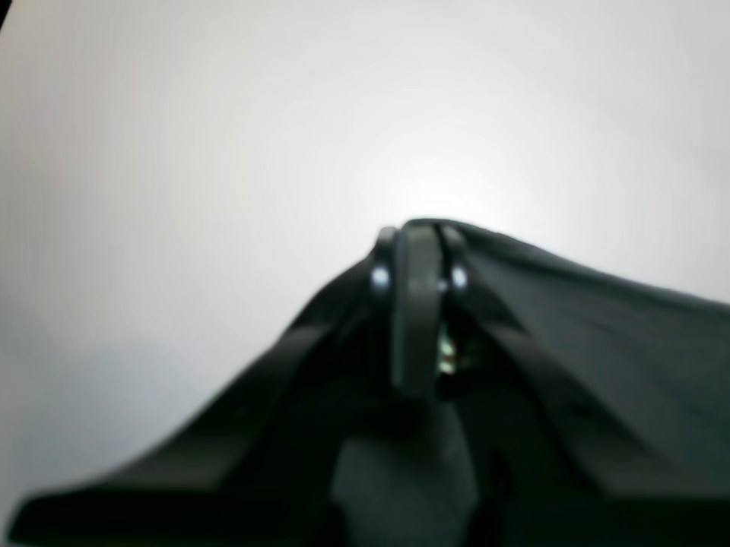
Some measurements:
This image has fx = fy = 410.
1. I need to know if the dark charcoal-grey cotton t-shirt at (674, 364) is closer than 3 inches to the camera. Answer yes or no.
no
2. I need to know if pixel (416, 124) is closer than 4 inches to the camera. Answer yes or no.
no
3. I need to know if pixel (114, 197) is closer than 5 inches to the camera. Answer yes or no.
no
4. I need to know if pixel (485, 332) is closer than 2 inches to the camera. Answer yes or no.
no
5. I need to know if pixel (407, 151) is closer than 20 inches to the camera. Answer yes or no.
yes
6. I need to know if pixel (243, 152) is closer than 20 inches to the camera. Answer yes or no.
yes
